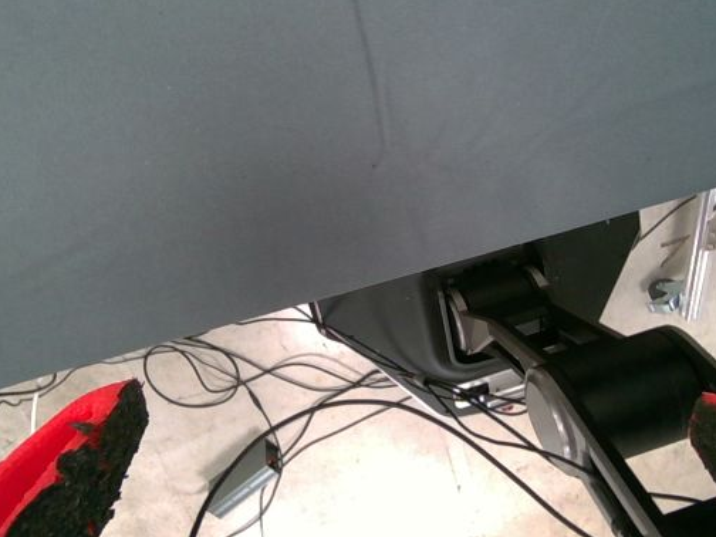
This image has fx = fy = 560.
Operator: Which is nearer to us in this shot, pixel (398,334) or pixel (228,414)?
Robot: pixel (398,334)
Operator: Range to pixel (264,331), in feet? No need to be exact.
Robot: about 4 feet
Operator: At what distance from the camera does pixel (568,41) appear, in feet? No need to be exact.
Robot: about 1 foot
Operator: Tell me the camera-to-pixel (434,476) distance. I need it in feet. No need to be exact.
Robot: about 5 feet
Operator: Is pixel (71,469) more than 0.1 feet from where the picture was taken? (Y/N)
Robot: Y
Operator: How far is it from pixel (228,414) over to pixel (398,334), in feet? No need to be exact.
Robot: about 2 feet
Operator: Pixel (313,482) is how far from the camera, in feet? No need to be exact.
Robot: about 5 feet
